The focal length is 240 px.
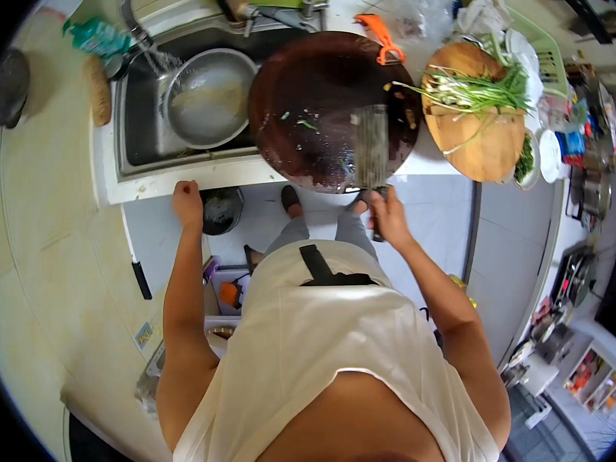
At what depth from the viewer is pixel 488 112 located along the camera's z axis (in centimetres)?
33.3

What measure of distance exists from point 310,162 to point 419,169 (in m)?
0.273

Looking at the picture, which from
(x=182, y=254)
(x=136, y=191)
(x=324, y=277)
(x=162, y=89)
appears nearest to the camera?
(x=324, y=277)

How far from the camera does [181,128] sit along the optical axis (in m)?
0.581

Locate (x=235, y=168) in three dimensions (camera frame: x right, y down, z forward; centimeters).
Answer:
(-17.2, -14.5, 52.6)

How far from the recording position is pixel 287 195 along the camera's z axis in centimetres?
129.4

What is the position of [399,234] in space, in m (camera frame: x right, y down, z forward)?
(0.170, 0.008, 0.420)

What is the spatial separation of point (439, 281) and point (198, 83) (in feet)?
2.625

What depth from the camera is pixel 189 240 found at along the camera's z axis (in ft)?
1.440

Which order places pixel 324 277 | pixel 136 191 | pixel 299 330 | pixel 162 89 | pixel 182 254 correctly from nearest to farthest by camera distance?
1. pixel 299 330
2. pixel 324 277
3. pixel 182 254
4. pixel 136 191
5. pixel 162 89

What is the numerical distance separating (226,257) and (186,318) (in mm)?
1089

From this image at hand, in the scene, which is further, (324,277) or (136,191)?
(136,191)

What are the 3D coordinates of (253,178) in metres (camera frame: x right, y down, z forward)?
(-0.128, -0.121, 0.531)

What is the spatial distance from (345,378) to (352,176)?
400mm

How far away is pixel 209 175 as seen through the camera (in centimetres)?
52.6

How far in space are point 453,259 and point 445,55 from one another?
1535 millimetres

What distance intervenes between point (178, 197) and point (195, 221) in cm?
6.7

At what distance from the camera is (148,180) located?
1.757 feet

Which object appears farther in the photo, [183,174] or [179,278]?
[183,174]

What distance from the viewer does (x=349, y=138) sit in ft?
1.553

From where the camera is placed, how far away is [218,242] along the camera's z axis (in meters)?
1.388

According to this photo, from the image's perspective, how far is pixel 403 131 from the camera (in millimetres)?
466

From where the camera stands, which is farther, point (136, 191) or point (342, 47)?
point (136, 191)
